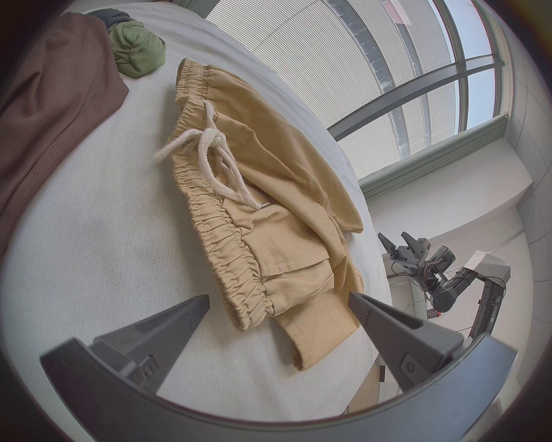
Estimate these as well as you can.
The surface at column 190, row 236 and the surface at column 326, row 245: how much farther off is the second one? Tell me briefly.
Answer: 0.061 m behind.
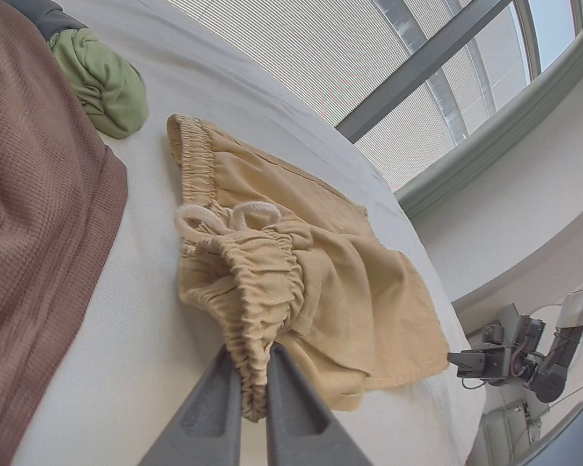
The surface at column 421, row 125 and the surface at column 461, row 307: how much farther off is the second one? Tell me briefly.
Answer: 0.404 m behind.
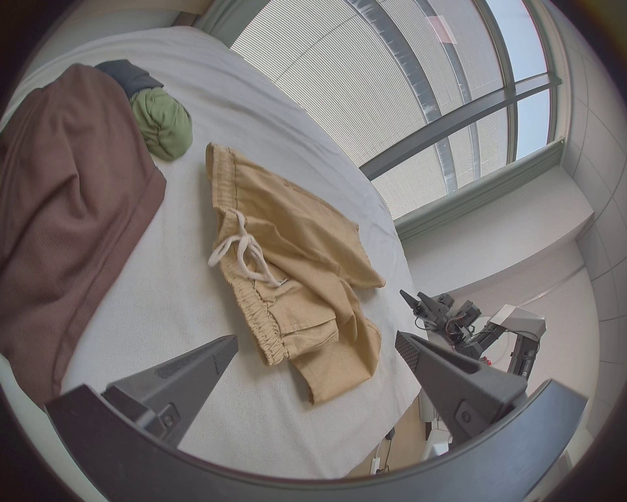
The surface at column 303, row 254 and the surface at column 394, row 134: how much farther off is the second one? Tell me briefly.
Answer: 0.884 m behind.
